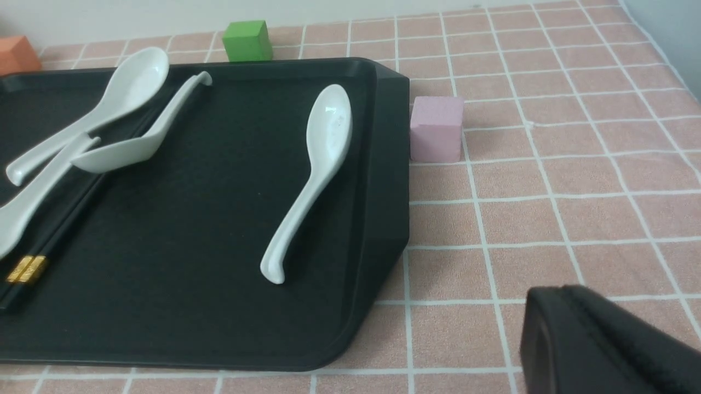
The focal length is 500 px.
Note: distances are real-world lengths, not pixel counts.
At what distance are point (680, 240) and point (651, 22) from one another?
282mm

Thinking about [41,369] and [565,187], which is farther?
[565,187]

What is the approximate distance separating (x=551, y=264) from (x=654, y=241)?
6.3 centimetres

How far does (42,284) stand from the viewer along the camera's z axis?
0.32 metres

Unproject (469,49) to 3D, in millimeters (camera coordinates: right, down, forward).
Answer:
(103, -150, 477)

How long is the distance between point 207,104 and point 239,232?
0.562 feet

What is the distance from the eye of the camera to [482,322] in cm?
26.8

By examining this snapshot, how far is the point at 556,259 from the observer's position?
0.959 ft

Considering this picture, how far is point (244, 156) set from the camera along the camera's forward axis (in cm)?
39.3

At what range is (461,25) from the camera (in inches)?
20.17

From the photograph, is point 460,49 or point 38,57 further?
point 38,57

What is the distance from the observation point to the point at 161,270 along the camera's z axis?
12.52 inches

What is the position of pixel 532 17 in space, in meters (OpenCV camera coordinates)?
(0.174, -0.192, 0.507)

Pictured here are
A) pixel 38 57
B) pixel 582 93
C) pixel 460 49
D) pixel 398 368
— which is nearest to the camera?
pixel 398 368

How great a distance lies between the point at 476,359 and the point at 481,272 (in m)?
0.06

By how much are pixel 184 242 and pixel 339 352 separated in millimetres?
144

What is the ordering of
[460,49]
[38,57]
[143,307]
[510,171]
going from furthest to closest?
[38,57] → [460,49] → [510,171] → [143,307]

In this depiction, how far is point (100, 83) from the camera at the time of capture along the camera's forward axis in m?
0.49

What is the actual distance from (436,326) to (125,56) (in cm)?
45.8

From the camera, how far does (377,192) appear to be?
0.31m

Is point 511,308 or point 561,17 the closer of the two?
point 511,308

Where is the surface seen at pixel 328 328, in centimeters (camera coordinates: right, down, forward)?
(-1.8, 6.8, 27.4)

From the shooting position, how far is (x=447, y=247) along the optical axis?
0.31 metres
